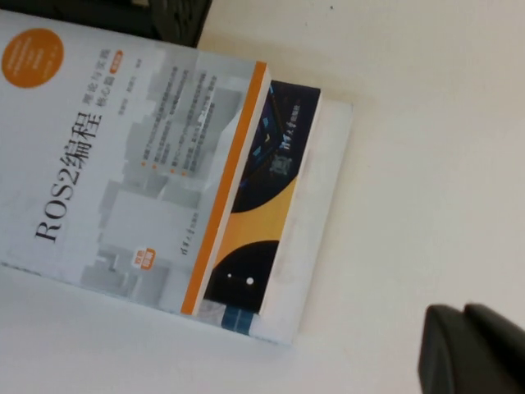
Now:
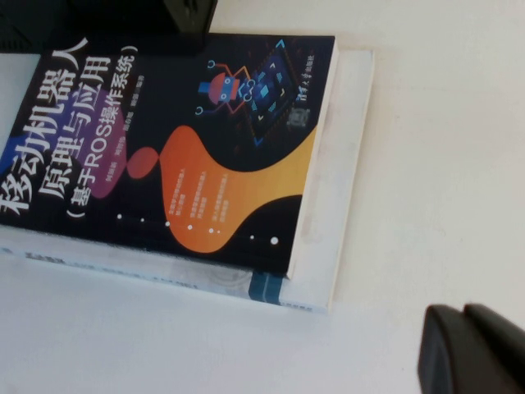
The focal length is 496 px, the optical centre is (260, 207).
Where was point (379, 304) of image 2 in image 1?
[336, 340]
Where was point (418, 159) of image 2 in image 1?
[383, 209]
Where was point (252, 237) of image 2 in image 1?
[229, 275]
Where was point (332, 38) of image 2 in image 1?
[318, 90]
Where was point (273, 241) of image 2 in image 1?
[249, 281]
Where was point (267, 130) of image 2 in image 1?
[251, 173]
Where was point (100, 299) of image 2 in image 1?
[75, 312]
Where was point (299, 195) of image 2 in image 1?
[277, 241]
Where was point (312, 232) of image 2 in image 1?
[283, 273]
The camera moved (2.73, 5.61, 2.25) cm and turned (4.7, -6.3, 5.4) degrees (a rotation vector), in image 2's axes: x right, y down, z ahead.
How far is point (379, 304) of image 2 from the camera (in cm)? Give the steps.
In image 1: (336, 340)
Lens distortion: small
Corrected for the turn = (336, 340) rotated by (-4.7, 6.3, -5.4) degrees = (411, 378)
Parallax in y = 378 - 304 = 74 px
Pixels from centre = 378 - 207 = 171 px
Depth = (focal length × move down - pixels from centre × move ahead) / parallax = (496 × 5.61 - 171 × 2.25) / 74 = (2782.56 - 384.75) / 74 = 2397.81 / 74 = 32.4 cm
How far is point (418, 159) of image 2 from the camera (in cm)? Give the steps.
In image 1: (383, 209)
Lens distortion: small
Corrected for the turn = (383, 209) rotated by (-4.7, 6.3, -5.4) degrees = (445, 236)
Parallax in y = 236 - 159 = 77 px
Pixels from centre = 236 - 207 = 29 px
Depth = (focal length × move down - pixels from centre × move ahead) / parallax = (496 × 5.61 - 29 × 2.25) / 77 = (2782.56 - 65.25) / 77 = 2717.31 / 77 = 35.3 cm
